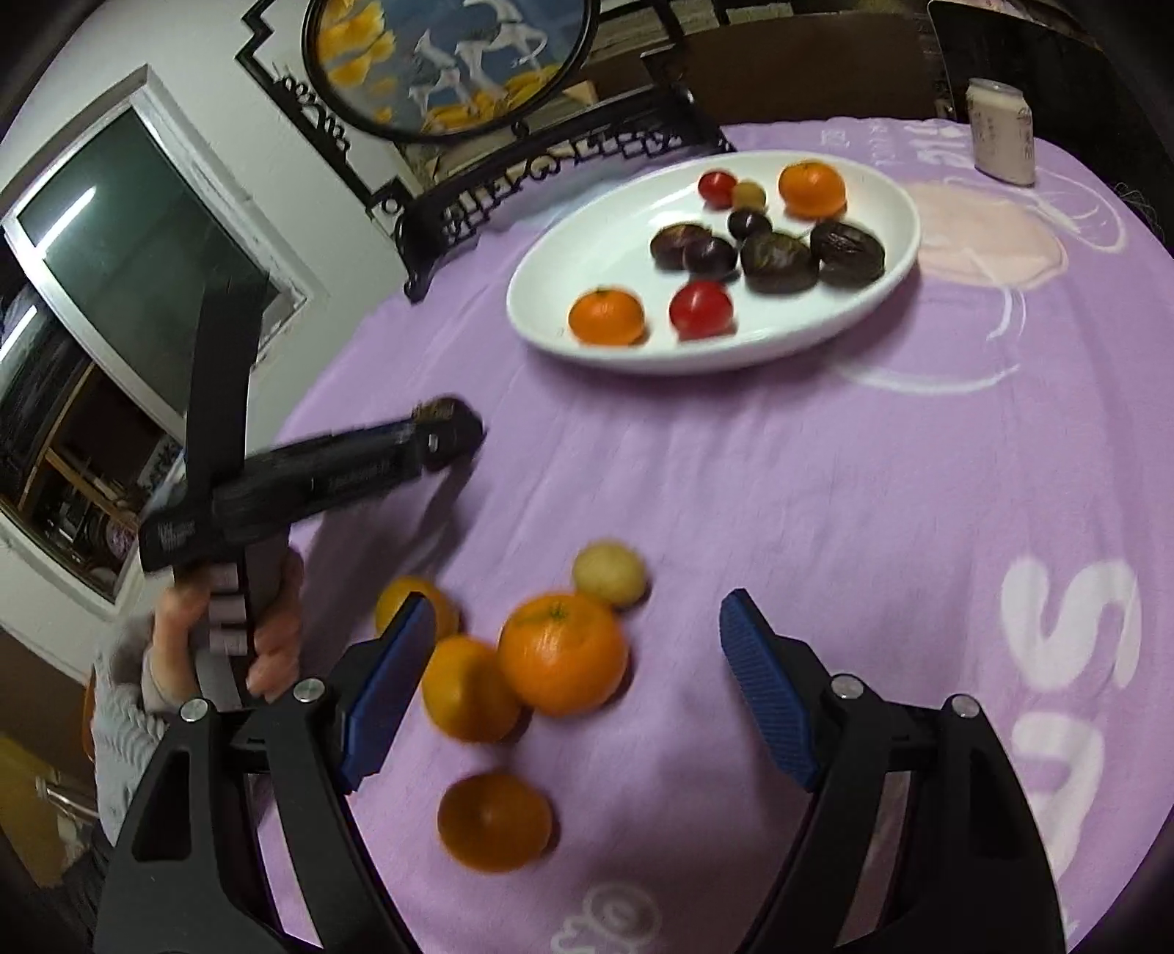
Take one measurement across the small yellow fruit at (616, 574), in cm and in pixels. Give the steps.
True size ~ 2.7 cm
Edge pixels: (577, 555), (648, 590)
Size in pixels = sqrt((648 - 577)**2 + (590 - 555)**2) = 79 px
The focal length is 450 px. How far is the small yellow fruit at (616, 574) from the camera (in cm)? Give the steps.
Distance from the camera = focal length * true size / size in pixels = 450 * 2.7 / 79 = 15.4 cm
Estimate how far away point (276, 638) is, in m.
0.163
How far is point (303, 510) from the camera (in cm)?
14.2
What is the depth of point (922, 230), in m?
0.192
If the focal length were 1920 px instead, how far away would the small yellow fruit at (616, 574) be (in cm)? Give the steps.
Distance from the camera = focal length * true size / size in pixels = 1920 * 2.7 / 79 = 65.6 cm
